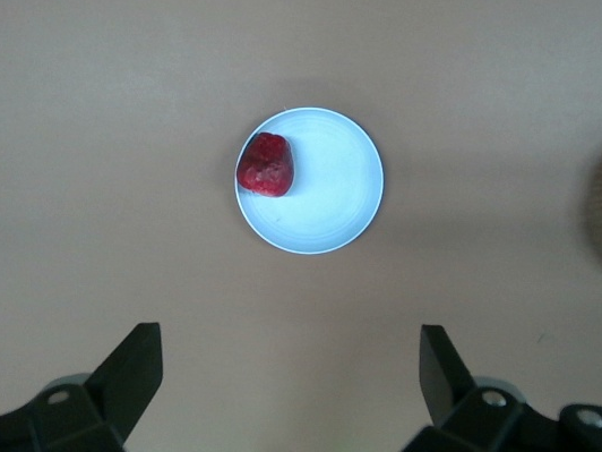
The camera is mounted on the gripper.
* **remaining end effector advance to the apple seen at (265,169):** 14.2 inches
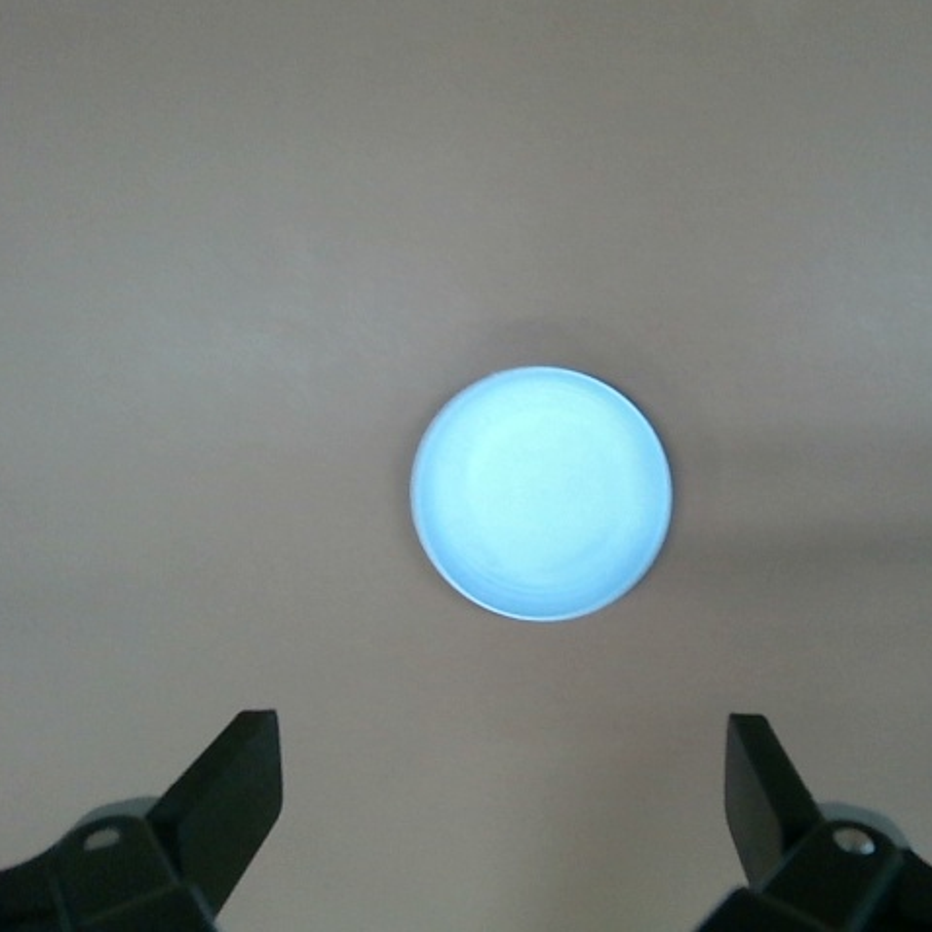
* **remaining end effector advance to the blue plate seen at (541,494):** 17.5 inches
